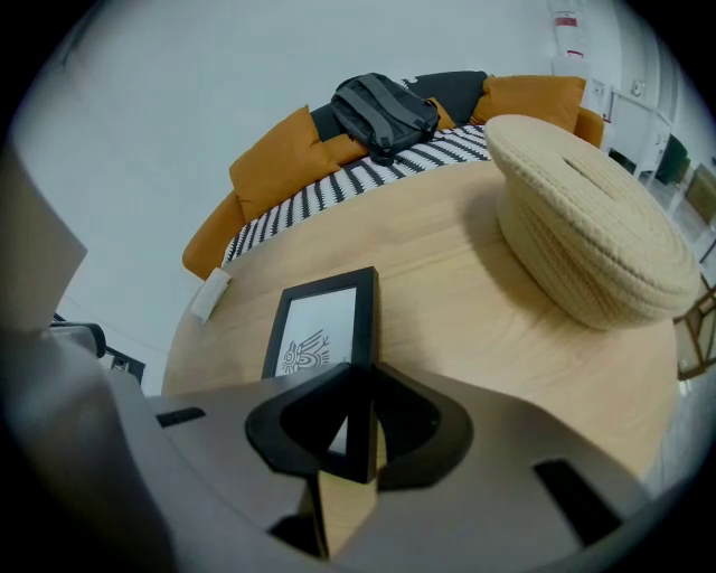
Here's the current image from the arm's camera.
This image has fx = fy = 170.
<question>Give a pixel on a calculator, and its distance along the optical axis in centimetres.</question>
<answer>No calculator visible.</answer>
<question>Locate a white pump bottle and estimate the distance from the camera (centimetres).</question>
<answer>No white pump bottle visible.</answer>
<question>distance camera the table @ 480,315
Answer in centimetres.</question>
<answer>12.5 cm.</answer>
